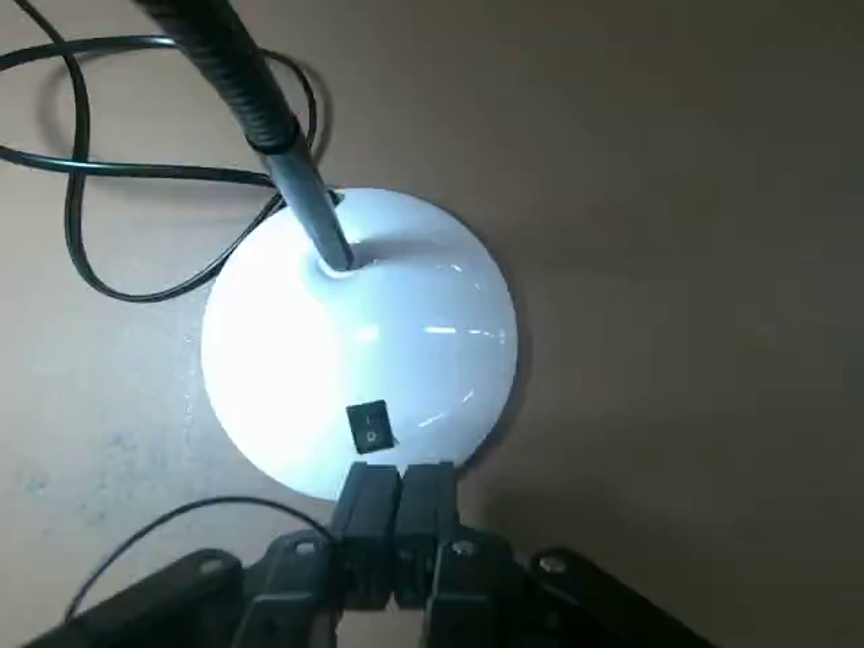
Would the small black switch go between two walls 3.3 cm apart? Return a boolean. true
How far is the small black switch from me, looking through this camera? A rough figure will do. approximately 21 cm
